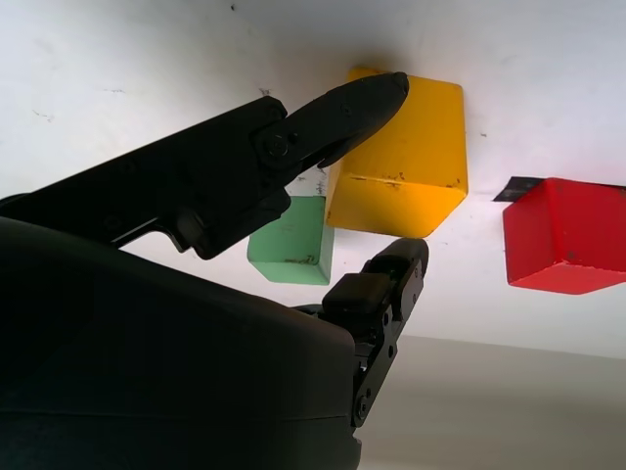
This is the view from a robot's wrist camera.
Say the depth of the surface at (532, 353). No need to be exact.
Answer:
751 mm.
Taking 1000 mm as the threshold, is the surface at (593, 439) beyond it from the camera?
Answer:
No.
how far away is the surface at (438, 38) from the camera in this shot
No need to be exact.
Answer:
139 mm.
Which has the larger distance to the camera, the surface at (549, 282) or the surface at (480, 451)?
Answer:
The surface at (480, 451).
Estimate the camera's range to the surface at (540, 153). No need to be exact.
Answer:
190 mm.
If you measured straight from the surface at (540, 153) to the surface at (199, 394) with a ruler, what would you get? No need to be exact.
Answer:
194 mm.
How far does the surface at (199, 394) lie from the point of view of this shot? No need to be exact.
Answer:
61 mm.
